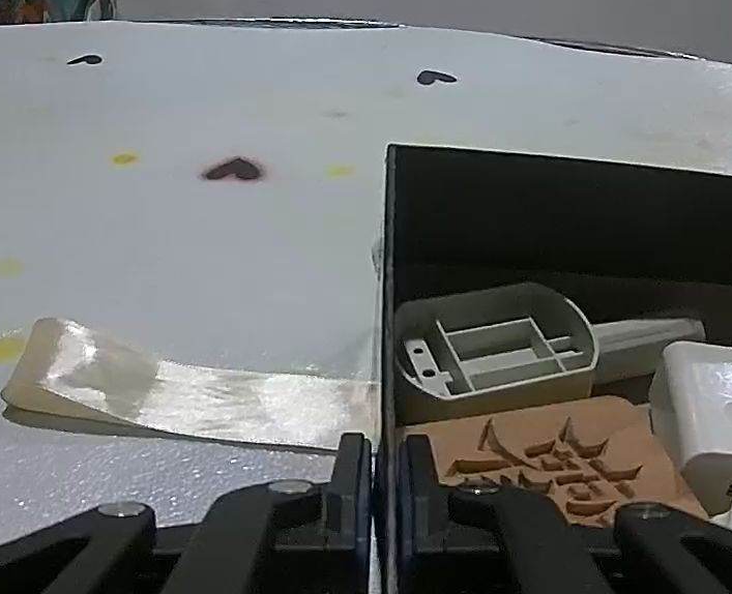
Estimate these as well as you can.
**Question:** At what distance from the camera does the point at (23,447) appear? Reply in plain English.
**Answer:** From the lens, the point at (23,447) is about 21.6 cm away.

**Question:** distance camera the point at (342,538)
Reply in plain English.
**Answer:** The range from the camera to the point at (342,538) is 10.0 cm.

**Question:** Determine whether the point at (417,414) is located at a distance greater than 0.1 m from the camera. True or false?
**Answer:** true

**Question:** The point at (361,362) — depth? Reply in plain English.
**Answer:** From the lens, the point at (361,362) is about 26.1 cm away.

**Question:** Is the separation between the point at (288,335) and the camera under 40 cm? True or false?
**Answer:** true

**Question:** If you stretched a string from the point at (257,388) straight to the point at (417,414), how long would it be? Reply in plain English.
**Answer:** The segment joining the point at (257,388) and the point at (417,414) has a length of 6.0 cm.

